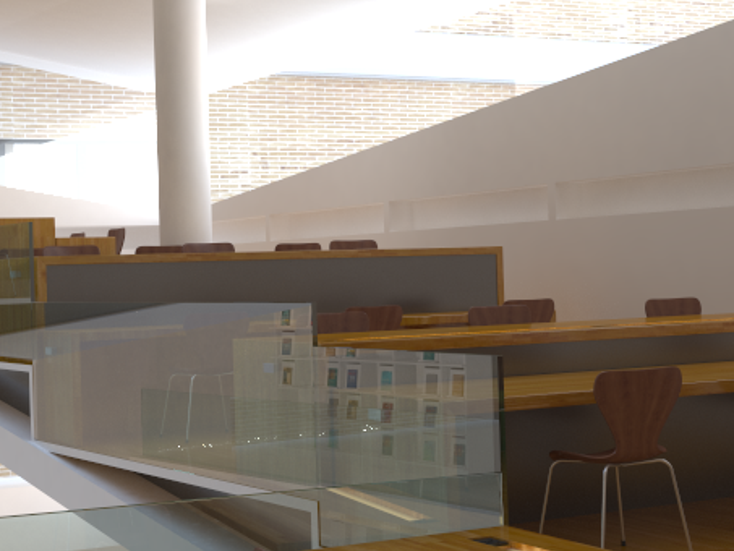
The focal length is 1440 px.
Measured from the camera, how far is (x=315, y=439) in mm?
5593

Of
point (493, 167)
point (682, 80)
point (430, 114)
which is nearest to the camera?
point (682, 80)

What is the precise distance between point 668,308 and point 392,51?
4965mm

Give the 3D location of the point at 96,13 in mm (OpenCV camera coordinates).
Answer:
(-2457, -2381, 12873)

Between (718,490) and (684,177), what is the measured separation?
11.0 feet

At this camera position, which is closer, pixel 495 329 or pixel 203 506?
pixel 203 506

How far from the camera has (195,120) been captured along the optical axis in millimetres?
11467

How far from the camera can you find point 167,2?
1143 centimetres

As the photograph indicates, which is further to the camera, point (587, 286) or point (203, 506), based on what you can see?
point (587, 286)

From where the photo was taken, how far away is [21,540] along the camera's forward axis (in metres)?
3.99

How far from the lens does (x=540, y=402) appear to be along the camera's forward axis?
5.18 metres

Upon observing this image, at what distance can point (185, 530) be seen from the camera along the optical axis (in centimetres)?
421

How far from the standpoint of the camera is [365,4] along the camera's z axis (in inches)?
468

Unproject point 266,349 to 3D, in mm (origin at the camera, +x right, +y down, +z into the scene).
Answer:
(-412, 301, 5865)

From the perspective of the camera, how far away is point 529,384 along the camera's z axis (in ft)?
18.4

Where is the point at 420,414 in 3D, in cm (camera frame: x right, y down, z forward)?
(18, 48, 504)

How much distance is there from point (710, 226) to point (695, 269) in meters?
0.30

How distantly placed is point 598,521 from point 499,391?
1.59 m

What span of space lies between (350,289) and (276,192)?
5.07 m

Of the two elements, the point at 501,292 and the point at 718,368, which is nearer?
the point at 718,368

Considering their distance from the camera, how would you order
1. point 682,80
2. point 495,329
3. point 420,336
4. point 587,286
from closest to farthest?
point 420,336
point 495,329
point 682,80
point 587,286

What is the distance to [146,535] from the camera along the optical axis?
4156 mm

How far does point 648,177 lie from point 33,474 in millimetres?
4543
